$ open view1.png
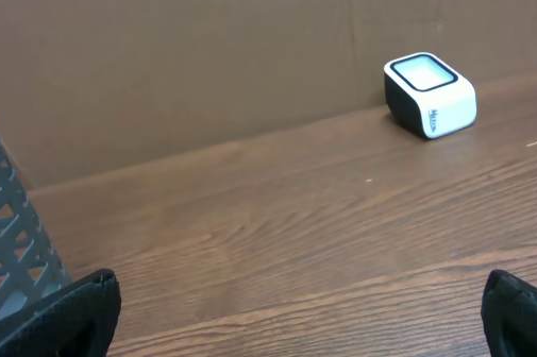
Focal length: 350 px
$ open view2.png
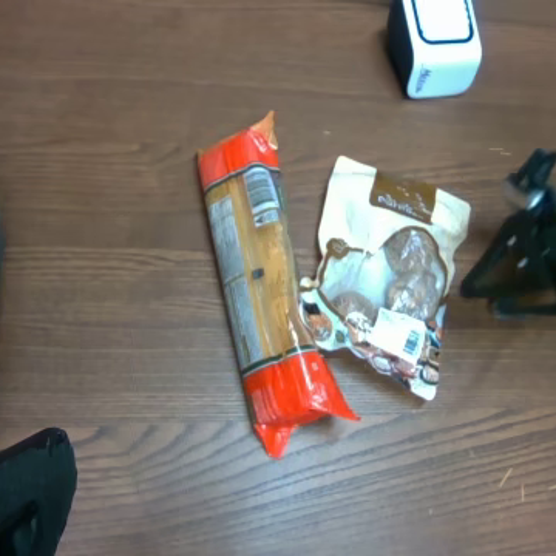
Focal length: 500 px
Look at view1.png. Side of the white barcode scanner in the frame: right.
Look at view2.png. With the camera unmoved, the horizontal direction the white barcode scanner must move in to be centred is left.
